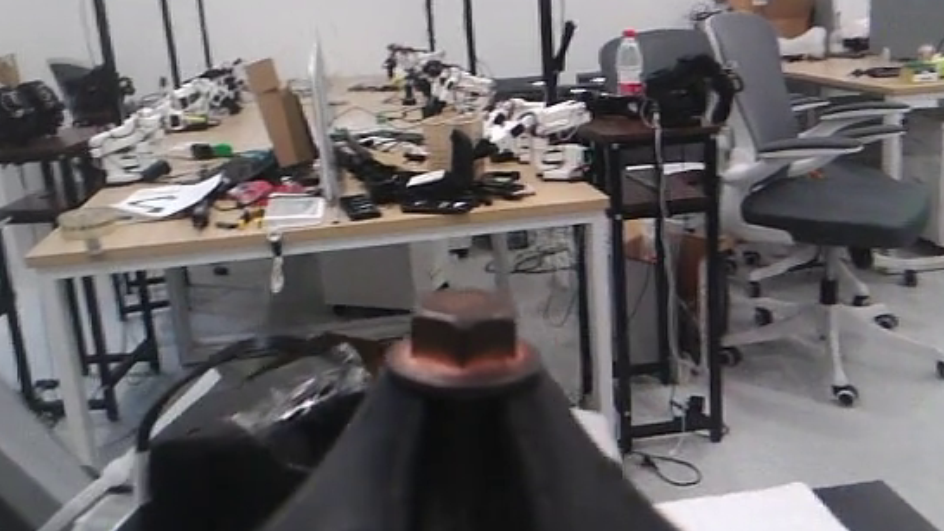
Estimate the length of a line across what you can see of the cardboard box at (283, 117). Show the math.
True span: about 28.7 cm
Edges: (262, 61), (300, 163)
Span in pixels = sqrt((300 - 262)^2 + (163 - 61)^2) = 109 px
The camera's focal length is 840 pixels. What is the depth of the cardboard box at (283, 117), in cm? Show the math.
Depth = focal length * true span / span in pixels = 840 * 28.7 / 109 = 221.2 cm
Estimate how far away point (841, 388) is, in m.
2.420
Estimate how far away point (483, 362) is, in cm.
10.6
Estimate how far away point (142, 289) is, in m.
3.049
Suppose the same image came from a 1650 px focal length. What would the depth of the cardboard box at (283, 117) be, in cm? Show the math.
Depth = focal length * true span / span in pixels = 1650 * 28.7 / 109 = 434.4 cm
